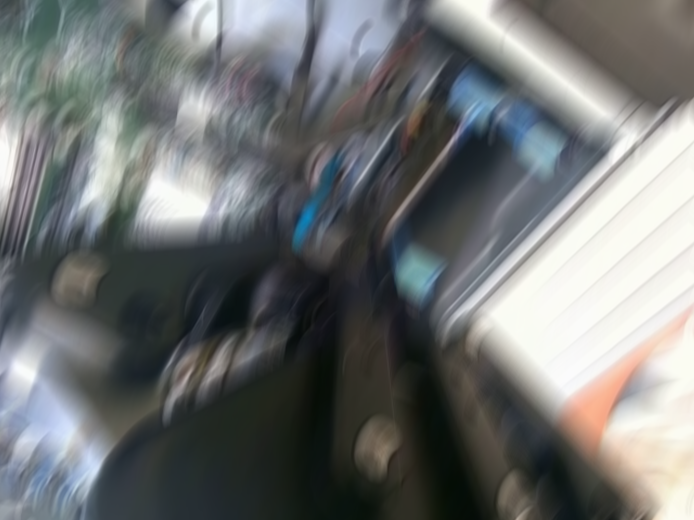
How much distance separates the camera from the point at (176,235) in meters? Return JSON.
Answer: {"answer_m": 0.090}
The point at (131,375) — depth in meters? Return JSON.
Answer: {"answer_m": 0.066}
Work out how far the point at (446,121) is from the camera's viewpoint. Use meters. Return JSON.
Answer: {"answer_m": 0.165}
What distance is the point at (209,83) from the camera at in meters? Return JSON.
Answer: {"answer_m": 0.279}
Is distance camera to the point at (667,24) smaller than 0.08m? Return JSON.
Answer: {"answer": false}
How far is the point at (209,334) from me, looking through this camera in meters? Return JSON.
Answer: {"answer_m": 0.098}
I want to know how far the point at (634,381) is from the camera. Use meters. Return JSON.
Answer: {"answer_m": 0.663}
